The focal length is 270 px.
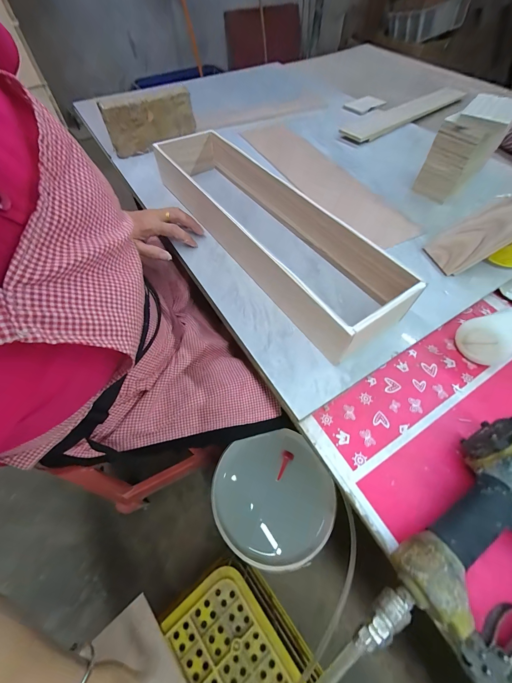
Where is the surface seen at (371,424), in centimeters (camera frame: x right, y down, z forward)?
(14.2, 10.2, 32.9)

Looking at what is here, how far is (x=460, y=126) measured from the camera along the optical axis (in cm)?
46.2

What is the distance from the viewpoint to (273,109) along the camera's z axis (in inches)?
34.68

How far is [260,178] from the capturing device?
505 mm

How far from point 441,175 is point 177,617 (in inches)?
39.02

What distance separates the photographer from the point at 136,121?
2.053 feet

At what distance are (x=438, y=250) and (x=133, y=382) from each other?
54.1cm

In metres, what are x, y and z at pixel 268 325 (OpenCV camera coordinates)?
(0.019, -0.024, 0.394)

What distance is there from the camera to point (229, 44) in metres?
1.82

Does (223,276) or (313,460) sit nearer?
(223,276)

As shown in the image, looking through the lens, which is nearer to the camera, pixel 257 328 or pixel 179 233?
pixel 257 328

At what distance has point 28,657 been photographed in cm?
28.6

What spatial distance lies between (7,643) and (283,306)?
1.586 ft

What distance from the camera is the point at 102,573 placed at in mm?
784

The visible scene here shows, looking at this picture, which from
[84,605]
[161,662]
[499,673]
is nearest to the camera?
[499,673]

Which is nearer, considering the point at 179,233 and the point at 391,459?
the point at 391,459

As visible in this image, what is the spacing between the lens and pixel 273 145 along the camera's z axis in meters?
0.70

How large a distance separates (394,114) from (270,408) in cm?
100.7

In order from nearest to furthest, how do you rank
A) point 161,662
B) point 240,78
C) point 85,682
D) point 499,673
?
point 499,673, point 85,682, point 161,662, point 240,78

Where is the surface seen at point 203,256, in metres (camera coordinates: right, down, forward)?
(-0.095, -0.155, 0.488)

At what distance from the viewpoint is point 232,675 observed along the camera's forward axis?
47.0 cm

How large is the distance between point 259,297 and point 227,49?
8.112 ft

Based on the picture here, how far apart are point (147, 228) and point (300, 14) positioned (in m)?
1.97
